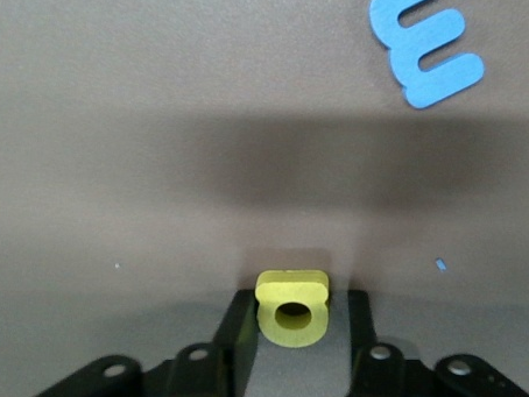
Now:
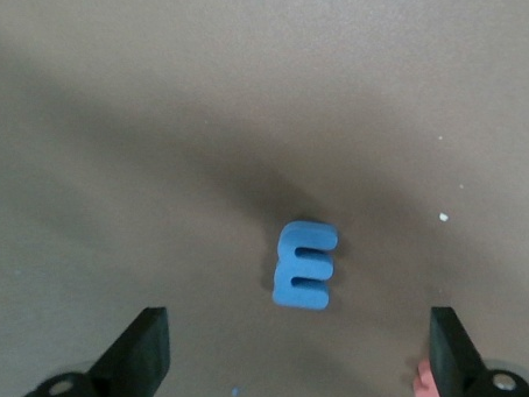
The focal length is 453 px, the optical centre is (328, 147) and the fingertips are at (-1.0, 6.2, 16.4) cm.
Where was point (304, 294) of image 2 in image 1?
[446, 72]
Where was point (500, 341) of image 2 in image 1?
out of view
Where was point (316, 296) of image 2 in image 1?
[462, 64]
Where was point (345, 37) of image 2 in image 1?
out of view
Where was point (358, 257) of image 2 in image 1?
out of view
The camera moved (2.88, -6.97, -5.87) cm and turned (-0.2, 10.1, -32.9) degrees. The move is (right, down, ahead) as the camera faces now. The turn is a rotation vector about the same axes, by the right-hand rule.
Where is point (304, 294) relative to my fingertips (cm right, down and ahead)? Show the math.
Same point in image 1: (446, 72)
Lens distortion: small
Without the rotation = (446, 72) rotated by (0.2, -10.1, 32.9) degrees = (389, 125)
Parallax in y = 125 − 294 = -169 px
Pixels from centre = 125 − 147 = -22 px
Depth = (focal length × move down − pixels from centre × move ahead) ÷ parallax = (453 × (-6.97) − (-22) × (-5.87)) ÷ (-169) = (-3157.41 − 129.14) ÷ (-169) = -3286.55 ÷ (-169) = 19.4 cm
Right of the camera = (x − centre x) × depth ÷ focal length = (304 − 328) × 19.4 ÷ 453 = -1.0 cm
Down from the camera = (y − centre y) × depth ÷ focal length = (294 − 147) × 19.4 ÷ 453 = 6.3 cm
From the fingertips = (right, down, depth) − fingertips = (-1.0, 6.3, 19.4) − (-1.0, 6.2, 16.4) = (0.0, 0.1, 3.0) cm
Is that point where the fingertips would close? no
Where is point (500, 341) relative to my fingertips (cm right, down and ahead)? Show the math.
Same point in image 1: out of view, so can't triangulate
Depth ≈ 20.7 cm
Right of the camera = (x − centre x) × depth ÷ focal length = (500 − 328) × 20.7 ÷ 453 = 7.9 cm
Down from the camera = (y − centre y) × depth ÷ focal length = (341 − 147) × 20.7 ÷ 453 = 8.9 cm
From the fingertips = (right, down, depth) − fingertips = (7.9, 8.9, 20.7) − (-1.0, 6.2, 16.4) = (8.9, 2.7, 4.3) cm
Is that point where the fingertips would close? no
